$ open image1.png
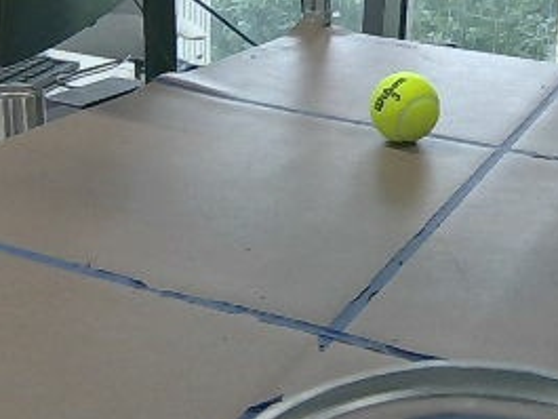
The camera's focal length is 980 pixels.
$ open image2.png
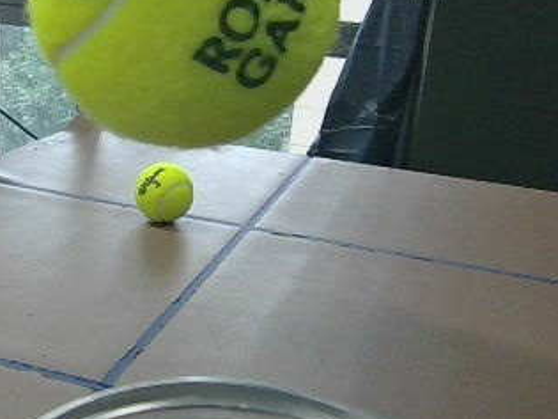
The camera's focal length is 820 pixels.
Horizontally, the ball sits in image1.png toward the right.
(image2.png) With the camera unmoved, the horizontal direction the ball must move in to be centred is right.
